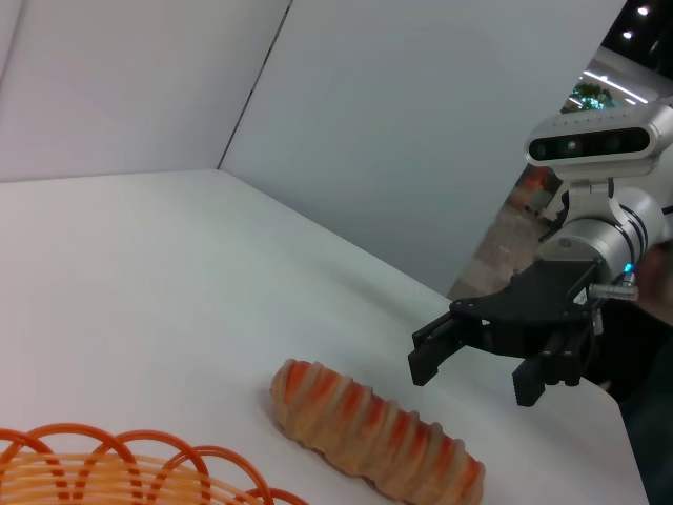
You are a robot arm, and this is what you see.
> Find the distance between pixel (85,237) and the camera.
I'd estimate 0.489 meters.
> What is the distance between the camera and the bread at (378,431)?
Roughly 0.358 meters from the viewpoint.
> How much distance separates the camera from pixel (278,238)?
Somewhere near 0.693 meters.
> What's the distance from my viewpoint to pixel (172,366)?
I'd say 0.387 meters.
> Please tell me the depth of pixel (413,472) as seen from the camera.
Looks like 0.351 meters.
> What is the distance between the camera and pixel (149,125)?
Around 0.651 meters.
> Depth reading at pixel (449,478)?
Maybe 0.349 meters.
